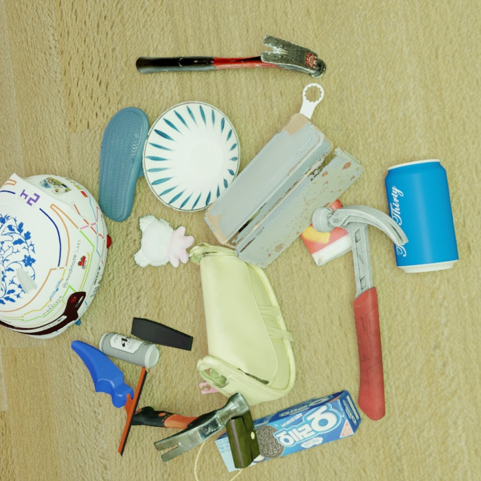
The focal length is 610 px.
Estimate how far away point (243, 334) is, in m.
0.89
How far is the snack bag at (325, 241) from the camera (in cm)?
92.8
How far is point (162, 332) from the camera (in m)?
1.09
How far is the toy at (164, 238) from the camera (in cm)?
106.7
